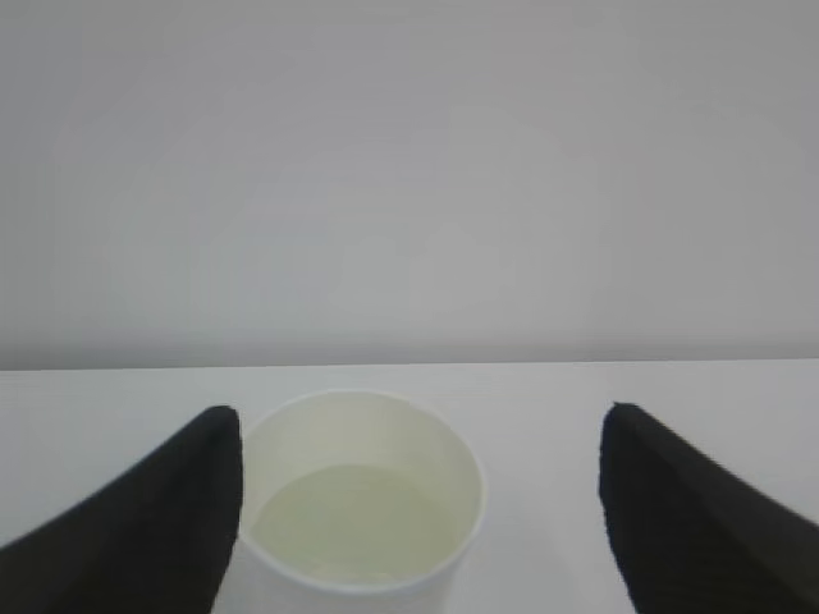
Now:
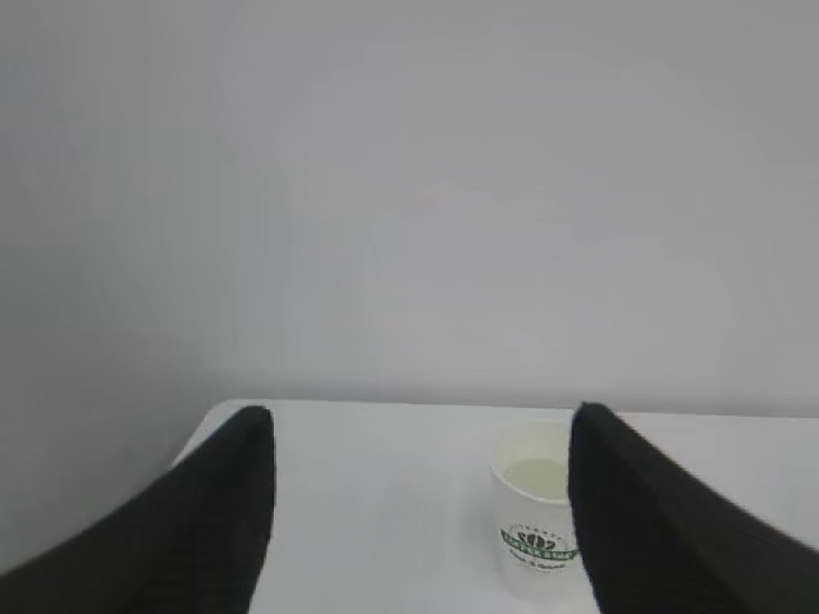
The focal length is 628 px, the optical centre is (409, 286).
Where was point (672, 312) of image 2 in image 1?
[534, 224]
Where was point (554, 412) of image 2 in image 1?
[368, 374]
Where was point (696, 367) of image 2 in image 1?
[558, 303]
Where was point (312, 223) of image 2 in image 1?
out of view
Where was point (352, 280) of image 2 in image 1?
[7, 153]
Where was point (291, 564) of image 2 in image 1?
out of view
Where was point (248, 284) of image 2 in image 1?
out of view
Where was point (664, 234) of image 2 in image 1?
[533, 99]
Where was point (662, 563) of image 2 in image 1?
on the gripper
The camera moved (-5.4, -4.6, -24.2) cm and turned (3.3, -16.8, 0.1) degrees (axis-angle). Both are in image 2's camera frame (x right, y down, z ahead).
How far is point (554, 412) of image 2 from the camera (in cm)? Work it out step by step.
Match in image 1: (368, 374)
Lens distortion: small
Without the rotation = (368, 374) rotated by (-3.3, 16.8, -0.1) degrees = (556, 414)
Disparity in x = 556 - 554 = 2 px, too small to triangulate
Depth ~ 67.6 cm
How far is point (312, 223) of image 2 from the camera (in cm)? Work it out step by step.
Match in image 1: out of view, so can't triangulate
Depth ~ 62.7 cm
